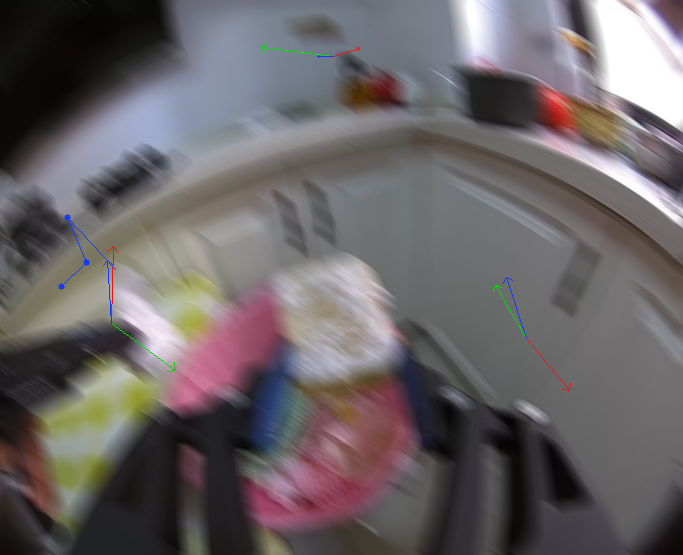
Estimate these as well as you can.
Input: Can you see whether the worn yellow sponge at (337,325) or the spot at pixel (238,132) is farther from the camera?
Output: The spot at pixel (238,132).
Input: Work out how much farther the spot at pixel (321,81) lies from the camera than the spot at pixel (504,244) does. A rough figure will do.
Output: 38 cm.
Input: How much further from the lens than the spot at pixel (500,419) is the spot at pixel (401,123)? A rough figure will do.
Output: 37 cm.
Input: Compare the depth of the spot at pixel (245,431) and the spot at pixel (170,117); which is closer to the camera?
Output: The spot at pixel (245,431).
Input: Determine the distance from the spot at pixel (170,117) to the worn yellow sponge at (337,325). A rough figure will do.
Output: 102 cm.
